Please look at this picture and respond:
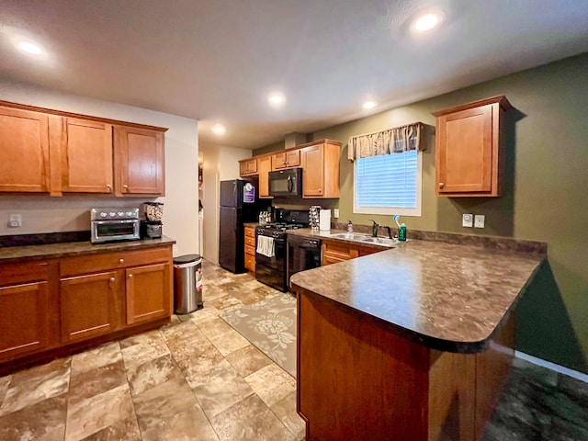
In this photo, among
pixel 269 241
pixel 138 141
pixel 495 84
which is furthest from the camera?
pixel 269 241

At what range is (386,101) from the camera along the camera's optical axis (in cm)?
299

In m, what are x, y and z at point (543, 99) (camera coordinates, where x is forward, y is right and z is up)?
(2.18, 2.10, 1.02)

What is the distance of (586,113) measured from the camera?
6.59 ft

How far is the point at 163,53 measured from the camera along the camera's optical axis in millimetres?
2033

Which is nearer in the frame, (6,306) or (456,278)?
(456,278)

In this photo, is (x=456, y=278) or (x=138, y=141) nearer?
(x=456, y=278)

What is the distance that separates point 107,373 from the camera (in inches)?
80.4

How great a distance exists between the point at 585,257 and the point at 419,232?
1.29 metres

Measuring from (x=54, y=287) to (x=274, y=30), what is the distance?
2.70 meters

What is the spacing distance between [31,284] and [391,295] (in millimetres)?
2743

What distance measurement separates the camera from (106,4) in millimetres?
1525

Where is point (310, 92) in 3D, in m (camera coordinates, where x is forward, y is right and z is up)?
(2.75, 0.18, 1.37)

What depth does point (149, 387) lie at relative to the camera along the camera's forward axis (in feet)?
6.19

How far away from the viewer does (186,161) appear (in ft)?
11.8

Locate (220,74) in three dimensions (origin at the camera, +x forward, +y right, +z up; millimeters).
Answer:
(2379, -672, 1341)

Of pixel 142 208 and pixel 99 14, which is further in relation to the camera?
pixel 142 208

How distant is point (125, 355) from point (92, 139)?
2.12 metres

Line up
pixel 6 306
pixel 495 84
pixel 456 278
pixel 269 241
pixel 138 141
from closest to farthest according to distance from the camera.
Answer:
pixel 456 278
pixel 6 306
pixel 495 84
pixel 138 141
pixel 269 241

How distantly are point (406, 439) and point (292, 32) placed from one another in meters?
2.31

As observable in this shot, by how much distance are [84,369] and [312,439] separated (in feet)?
6.34

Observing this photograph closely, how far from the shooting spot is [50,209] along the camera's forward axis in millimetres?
2707

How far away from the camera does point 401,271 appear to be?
62.7 inches
